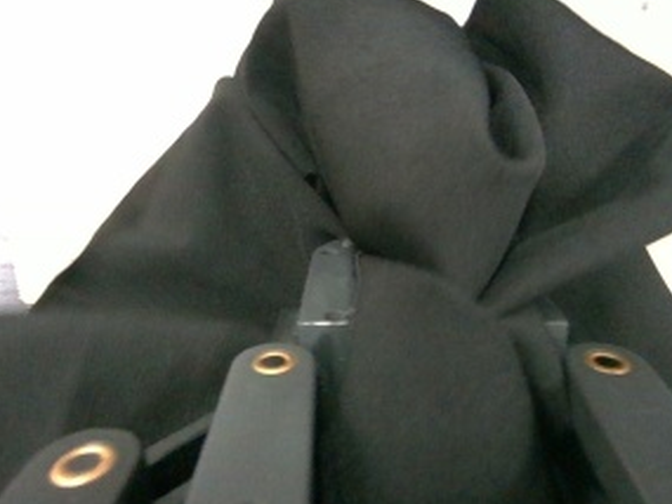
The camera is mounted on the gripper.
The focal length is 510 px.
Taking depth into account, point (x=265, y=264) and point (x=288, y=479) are 72 millimetres apart.
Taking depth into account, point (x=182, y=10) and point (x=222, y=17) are 20 millimetres apart.
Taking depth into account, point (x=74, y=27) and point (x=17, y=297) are 138 millimetres apart.
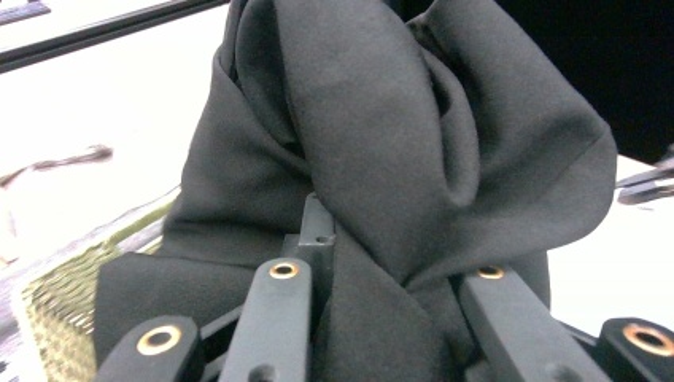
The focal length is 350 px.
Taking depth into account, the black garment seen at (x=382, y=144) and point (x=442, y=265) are 28 millimetres apart.
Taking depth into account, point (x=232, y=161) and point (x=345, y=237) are 48 millimetres apart.
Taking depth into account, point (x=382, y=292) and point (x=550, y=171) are 50 millimetres apart.
